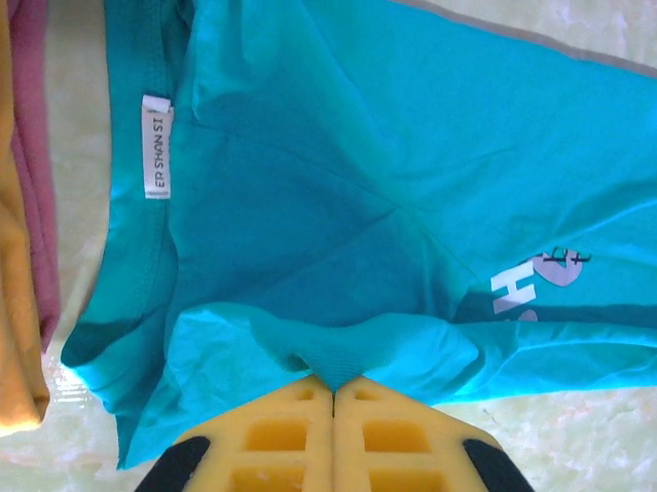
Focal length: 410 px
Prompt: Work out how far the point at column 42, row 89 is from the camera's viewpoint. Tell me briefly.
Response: Somewhere near 15.8 centimetres.

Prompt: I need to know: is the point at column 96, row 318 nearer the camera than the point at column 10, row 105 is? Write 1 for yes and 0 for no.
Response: 0

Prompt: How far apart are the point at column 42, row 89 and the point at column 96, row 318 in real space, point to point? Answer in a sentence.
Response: That's roughly 9.9 centimetres.

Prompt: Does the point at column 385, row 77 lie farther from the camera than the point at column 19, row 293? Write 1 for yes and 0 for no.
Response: 1

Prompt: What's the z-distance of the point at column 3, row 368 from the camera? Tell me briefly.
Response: Roughly 13.6 centimetres from the viewpoint.

